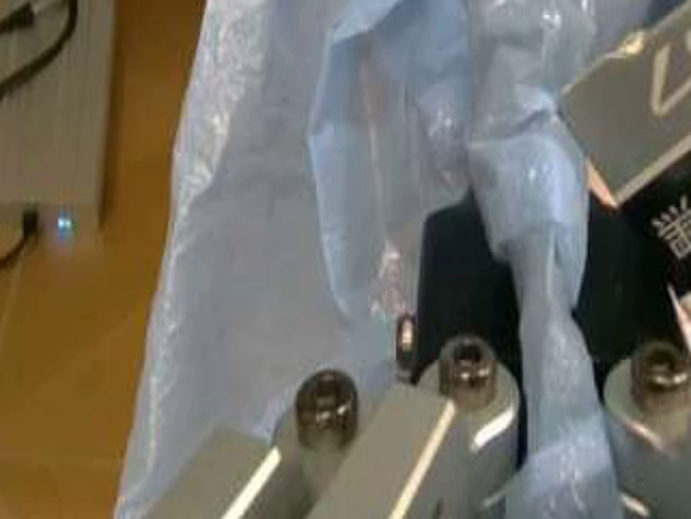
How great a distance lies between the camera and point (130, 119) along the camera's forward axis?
0.97 m

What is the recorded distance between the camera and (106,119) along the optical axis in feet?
3.16

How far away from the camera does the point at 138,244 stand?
2.995 ft

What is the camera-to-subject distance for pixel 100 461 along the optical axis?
82.0cm

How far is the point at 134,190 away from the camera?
0.94 meters

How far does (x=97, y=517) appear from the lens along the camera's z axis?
0.80 meters

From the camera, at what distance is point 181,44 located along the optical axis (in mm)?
1030

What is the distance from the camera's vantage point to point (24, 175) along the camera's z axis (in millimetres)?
877

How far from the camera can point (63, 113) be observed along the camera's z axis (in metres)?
0.91
